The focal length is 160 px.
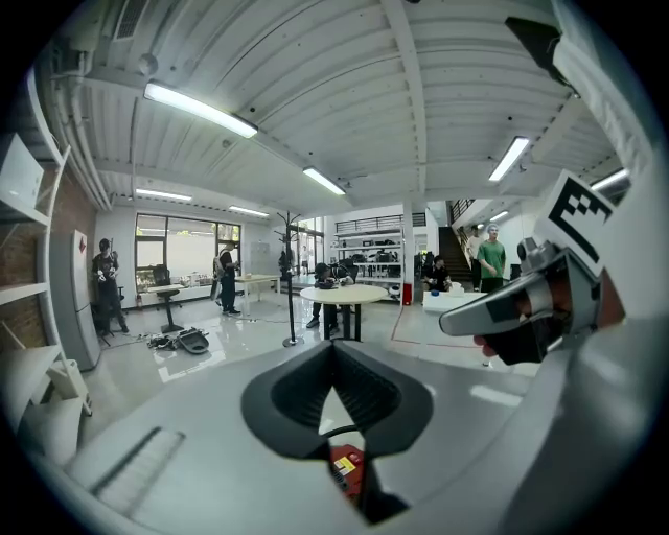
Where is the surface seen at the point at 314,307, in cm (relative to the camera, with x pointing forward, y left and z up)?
(243.5, 28.1, -64.9)

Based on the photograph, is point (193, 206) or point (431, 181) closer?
point (431, 181)

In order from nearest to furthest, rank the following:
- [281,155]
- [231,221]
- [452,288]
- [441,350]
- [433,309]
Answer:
[433,309]
[452,288]
[441,350]
[281,155]
[231,221]

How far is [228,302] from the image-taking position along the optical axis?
2806mm

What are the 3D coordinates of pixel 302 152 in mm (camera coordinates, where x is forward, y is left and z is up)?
(2087, 447, 1754)

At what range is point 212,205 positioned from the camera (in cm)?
374.9

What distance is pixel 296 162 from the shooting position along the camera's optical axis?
2139 millimetres

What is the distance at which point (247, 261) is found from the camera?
4.819 meters

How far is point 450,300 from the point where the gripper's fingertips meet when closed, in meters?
1.326

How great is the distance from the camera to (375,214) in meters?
5.262

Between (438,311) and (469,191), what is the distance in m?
3.767

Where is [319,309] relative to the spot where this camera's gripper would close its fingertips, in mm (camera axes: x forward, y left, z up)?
(2337, 208, -632)

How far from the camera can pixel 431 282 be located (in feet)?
10.228

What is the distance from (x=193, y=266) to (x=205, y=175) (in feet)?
9.466

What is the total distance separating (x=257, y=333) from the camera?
6.860 feet

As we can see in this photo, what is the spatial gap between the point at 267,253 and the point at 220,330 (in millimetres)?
3528

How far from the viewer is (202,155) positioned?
1.723 metres

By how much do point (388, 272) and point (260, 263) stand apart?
13.186ft

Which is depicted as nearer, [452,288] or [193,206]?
[452,288]

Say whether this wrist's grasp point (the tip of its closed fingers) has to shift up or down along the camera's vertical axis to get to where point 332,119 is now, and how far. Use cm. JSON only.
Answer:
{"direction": "up", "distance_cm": 181.2}

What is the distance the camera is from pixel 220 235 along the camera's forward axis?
448.1 cm

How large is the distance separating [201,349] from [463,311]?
7.544ft

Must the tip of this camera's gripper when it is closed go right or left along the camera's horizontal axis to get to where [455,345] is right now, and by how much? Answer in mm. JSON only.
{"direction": "right", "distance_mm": 1471}

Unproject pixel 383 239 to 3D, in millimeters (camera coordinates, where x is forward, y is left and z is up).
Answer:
(3804, -1273, 670)

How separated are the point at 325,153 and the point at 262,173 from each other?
129.1 centimetres

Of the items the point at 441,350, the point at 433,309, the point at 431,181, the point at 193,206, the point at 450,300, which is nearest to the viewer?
the point at 433,309

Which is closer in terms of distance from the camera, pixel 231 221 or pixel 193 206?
pixel 193 206
